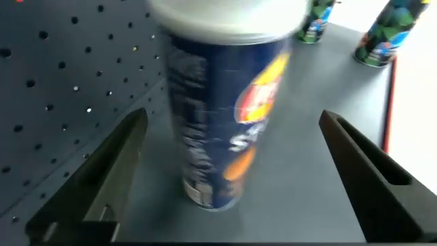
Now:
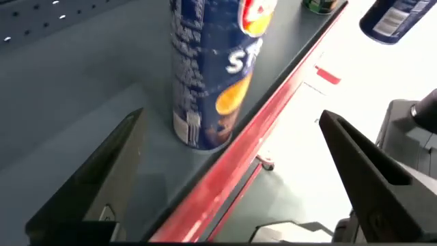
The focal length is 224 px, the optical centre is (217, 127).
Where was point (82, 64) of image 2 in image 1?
[160, 201]
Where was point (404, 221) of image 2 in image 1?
on the gripper
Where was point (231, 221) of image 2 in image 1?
out of view
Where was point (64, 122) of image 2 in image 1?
out of view
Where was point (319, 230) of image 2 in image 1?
out of view
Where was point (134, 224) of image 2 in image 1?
out of view
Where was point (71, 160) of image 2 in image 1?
out of view
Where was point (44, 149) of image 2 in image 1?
out of view
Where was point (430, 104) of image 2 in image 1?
out of view
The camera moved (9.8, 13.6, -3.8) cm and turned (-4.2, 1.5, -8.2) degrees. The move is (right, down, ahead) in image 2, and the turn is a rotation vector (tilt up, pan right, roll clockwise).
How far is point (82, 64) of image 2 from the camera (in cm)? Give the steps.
In image 1: (160, 201)
Lens distortion: small
Without the rotation = (160, 201) rotated by (4.2, -1.5, 8.2) degrees = (146, 175)
Shift in y = 175 - 64 = 111 px
Pixels from centre = 175 - 127 = 48 px
Depth = (focal length * move down - pixels from centre * move ahead) / shift = (224 * 13.6 - 48 * (-3.8)) / 111 = (3046.4 - (-182.4)) / 111 = 3228.8 / 111 = 29.1 cm
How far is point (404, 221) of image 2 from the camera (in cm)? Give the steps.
In image 1: it moves with the camera, so can't triangulate
Depth by eye ≈ 7.2 cm
